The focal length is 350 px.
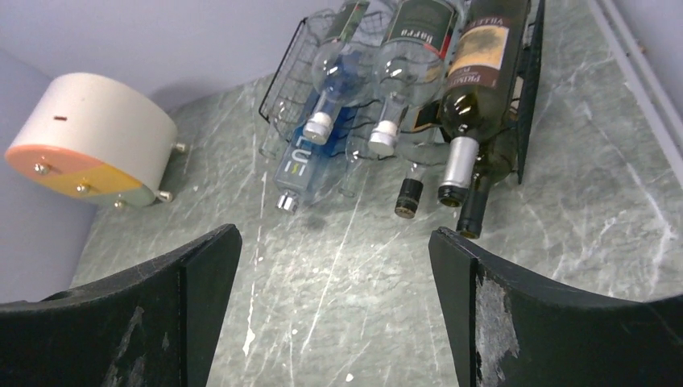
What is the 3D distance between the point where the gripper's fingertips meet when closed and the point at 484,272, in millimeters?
71

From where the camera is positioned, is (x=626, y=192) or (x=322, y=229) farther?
(x=322, y=229)

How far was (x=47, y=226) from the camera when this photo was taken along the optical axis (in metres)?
0.775

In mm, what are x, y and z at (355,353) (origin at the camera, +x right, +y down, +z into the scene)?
(10, 218, 471)

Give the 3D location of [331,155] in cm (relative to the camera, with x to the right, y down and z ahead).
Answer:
(-2.8, -6.3, 60.4)

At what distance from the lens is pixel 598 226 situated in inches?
16.62

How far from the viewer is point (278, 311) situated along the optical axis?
544 mm

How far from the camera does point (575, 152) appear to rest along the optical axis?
1.545 ft

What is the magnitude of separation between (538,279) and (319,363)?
1.508ft

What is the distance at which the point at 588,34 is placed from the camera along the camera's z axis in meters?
0.540

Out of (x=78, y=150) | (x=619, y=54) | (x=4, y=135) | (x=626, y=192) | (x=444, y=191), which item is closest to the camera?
(x=444, y=191)

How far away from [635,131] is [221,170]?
0.708m

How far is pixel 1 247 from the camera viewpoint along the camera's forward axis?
0.698m

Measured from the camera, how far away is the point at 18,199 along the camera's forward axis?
74.0 centimetres

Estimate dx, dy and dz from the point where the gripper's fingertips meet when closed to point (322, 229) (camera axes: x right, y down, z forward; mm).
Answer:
(-36, 43, 428)

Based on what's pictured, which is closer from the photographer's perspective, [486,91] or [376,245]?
[486,91]

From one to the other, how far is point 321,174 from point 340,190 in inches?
2.09

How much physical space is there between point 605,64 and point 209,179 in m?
0.732

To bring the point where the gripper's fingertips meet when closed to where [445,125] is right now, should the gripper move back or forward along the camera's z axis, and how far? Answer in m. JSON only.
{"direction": "forward", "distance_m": 0.247}

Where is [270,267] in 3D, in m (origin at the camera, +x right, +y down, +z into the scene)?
(-0.130, 0.126, 0.584)

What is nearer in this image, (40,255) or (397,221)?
(397,221)

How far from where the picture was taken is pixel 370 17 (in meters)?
0.466

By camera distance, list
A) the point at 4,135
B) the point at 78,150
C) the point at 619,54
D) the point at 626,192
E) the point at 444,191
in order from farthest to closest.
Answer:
the point at 4,135, the point at 78,150, the point at 619,54, the point at 626,192, the point at 444,191

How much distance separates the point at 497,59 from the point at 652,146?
0.251 meters

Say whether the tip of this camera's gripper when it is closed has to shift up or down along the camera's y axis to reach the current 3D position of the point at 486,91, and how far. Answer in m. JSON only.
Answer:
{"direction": "up", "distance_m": 0.123}

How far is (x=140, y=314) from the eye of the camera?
0.265ft

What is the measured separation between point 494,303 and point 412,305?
1.336 ft
